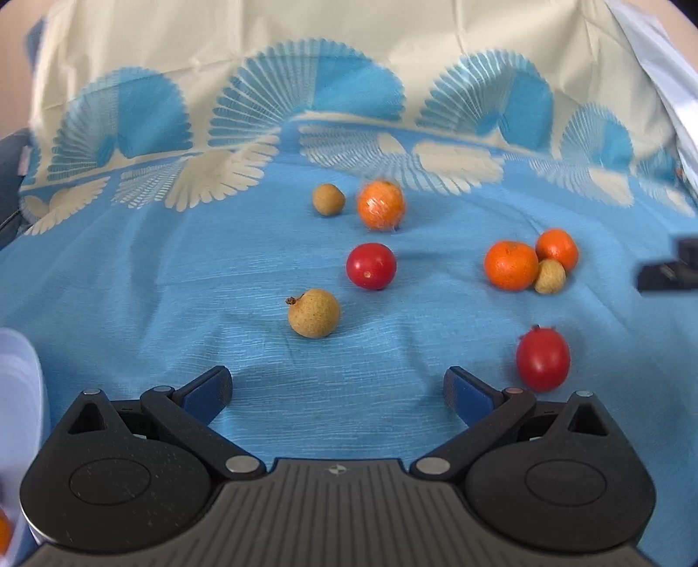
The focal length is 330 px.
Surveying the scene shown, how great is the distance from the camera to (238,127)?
1.262 feet

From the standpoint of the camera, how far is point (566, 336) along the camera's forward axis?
161 millimetres

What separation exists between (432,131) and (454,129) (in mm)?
34

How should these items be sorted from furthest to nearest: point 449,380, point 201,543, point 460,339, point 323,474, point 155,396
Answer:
point 460,339, point 449,380, point 155,396, point 323,474, point 201,543

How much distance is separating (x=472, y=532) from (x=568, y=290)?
0.21m

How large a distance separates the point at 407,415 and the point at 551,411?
0.07m

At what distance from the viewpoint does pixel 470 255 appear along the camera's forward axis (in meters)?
0.22

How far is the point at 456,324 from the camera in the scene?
0.17m

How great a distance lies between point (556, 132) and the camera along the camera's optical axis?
1.367ft

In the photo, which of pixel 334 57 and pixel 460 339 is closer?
pixel 460 339

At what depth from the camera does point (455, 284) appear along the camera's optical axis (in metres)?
0.20

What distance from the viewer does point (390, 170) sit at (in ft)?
1.10

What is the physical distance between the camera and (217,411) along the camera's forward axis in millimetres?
120

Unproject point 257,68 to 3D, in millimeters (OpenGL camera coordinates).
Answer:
(-111, 299, -349)

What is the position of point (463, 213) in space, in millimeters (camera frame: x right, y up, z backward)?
(108, 70, -268)

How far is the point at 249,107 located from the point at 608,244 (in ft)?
1.48

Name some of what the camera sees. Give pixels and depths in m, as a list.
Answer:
- blurred orange [381, 205]: 0.231 m
- blue cloth [131, 284]: 0.204 m
- small longan [328, 199]: 0.259 m
